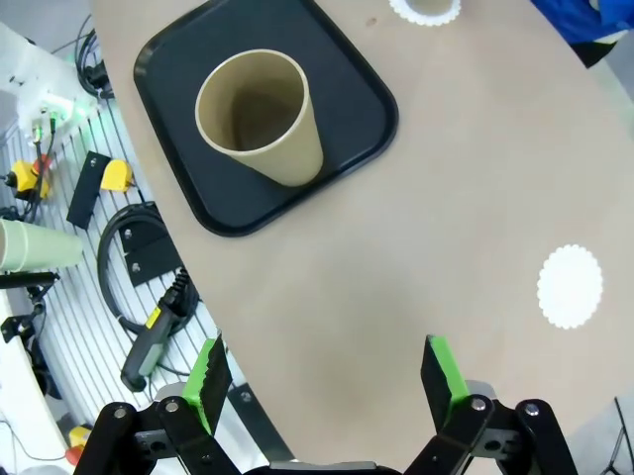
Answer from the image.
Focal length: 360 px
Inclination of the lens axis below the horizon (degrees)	81°
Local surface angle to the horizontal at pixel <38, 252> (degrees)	82°
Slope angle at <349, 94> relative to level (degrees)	1°
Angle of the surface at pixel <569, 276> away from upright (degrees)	89°
